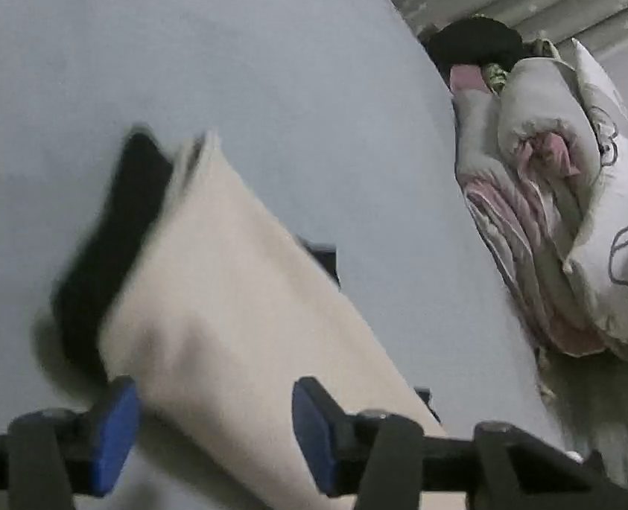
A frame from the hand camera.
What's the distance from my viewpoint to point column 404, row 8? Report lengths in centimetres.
211.3 centimetres

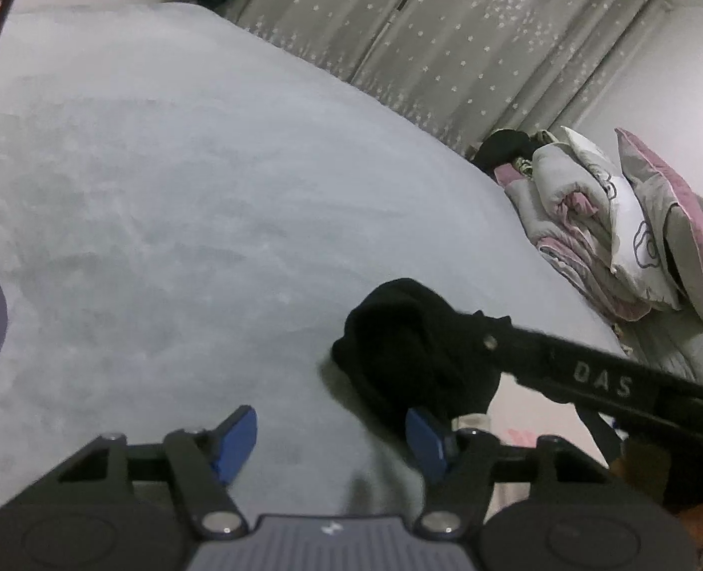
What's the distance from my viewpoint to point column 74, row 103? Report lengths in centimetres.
25.7 centimetres

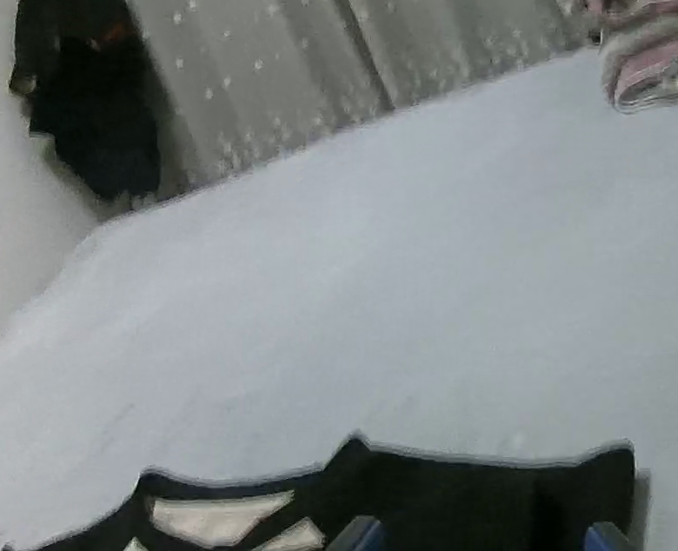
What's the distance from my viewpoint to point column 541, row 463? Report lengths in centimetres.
25.8 centimetres

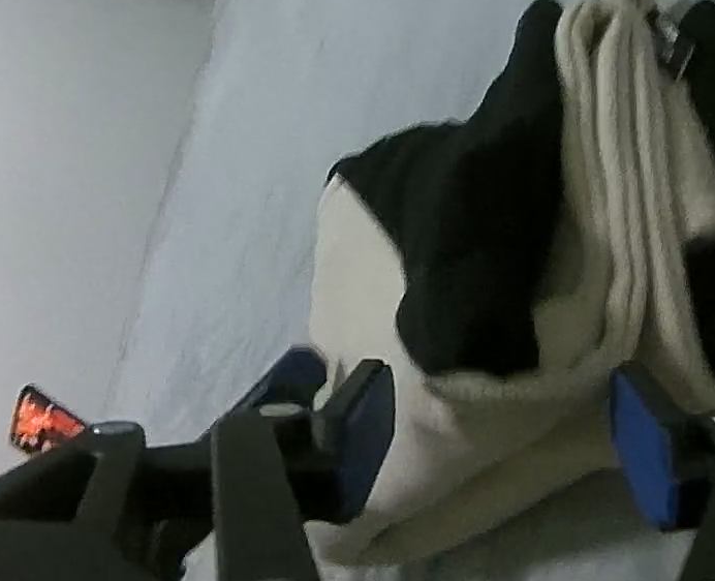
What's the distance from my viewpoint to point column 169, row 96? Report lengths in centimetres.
231.1 centimetres

